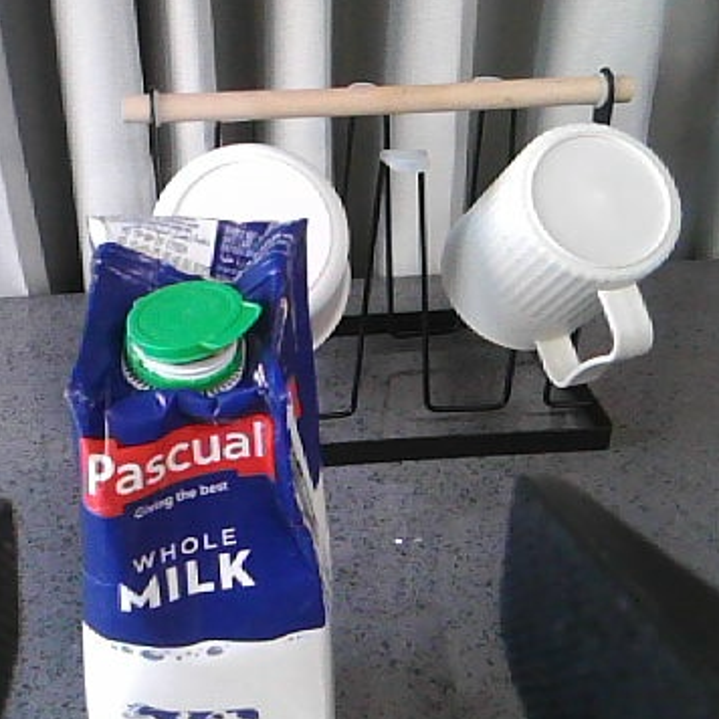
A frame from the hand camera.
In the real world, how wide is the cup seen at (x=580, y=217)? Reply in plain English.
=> The cup seen at (x=580, y=217) has a width of 11.2 centimeters.
